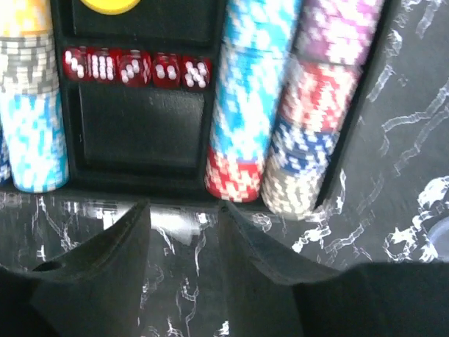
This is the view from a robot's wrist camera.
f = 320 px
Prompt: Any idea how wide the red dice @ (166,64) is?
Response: 18mm

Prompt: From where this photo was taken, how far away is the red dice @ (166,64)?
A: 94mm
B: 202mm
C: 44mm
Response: B

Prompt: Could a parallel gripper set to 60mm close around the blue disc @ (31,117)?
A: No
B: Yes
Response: B

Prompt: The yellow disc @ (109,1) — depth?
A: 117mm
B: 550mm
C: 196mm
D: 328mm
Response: C

